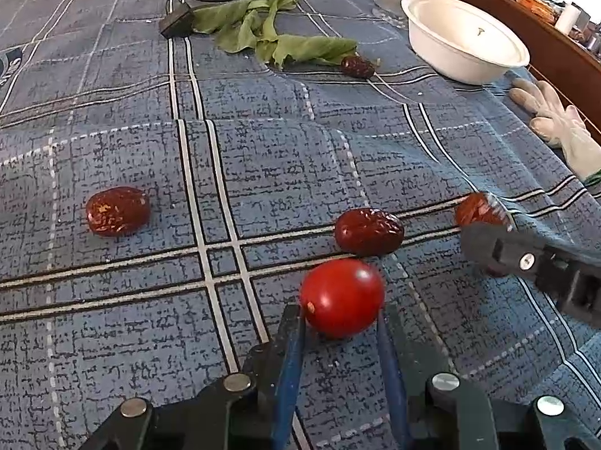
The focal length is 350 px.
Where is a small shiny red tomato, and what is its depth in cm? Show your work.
Location: (341, 294)
Edge pixels: (326, 262), (360, 331)
Size in pixels = sqrt((360 - 326)^2 + (331 - 262)^2) = 77 px
Real size: about 2.6 cm
Distance = focal length * real size / size in pixels = 350 * 2.6 / 77 = 11.8 cm
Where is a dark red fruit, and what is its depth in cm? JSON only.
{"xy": [115, 213], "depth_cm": 11.8}
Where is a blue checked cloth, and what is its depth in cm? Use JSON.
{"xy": [59, 95], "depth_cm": 16.6}
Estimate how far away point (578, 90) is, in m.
0.56
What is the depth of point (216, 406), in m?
0.07
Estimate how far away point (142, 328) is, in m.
0.11
